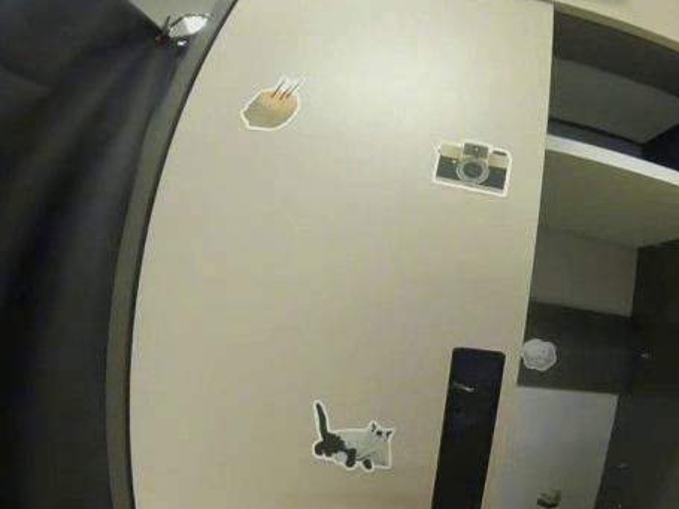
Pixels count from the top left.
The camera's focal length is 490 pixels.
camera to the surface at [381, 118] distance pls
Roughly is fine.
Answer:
The depth is 305 millimetres.
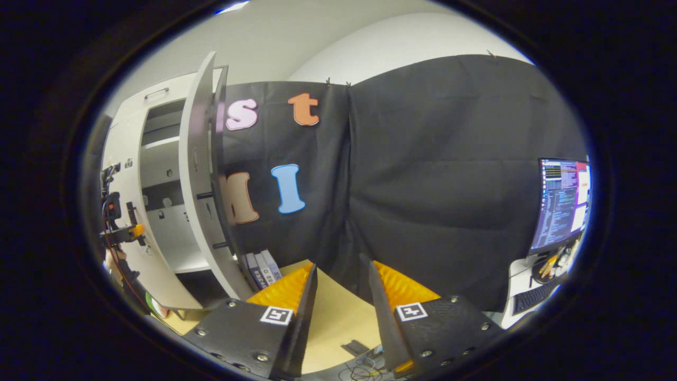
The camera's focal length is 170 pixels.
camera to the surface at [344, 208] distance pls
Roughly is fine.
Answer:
The depth is 1222 millimetres.
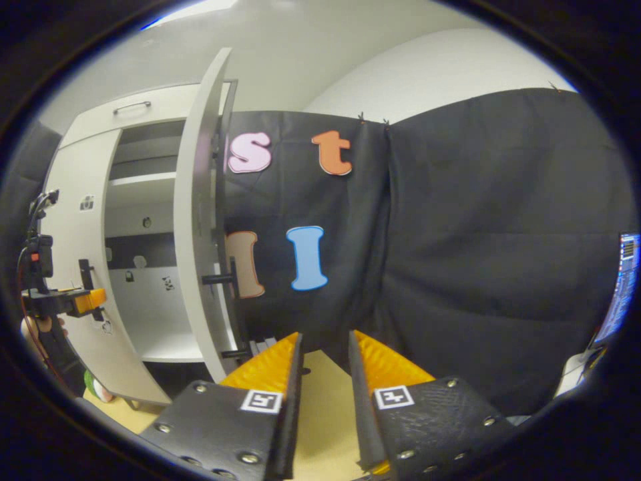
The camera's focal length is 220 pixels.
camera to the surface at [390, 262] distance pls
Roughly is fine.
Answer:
The depth is 1053 millimetres.
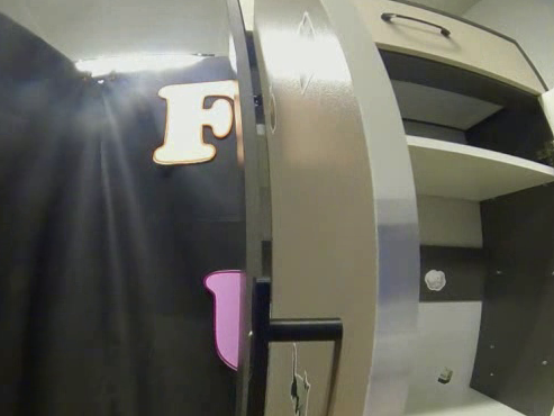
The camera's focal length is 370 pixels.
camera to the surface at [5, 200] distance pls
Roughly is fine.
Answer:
The depth is 521 millimetres.
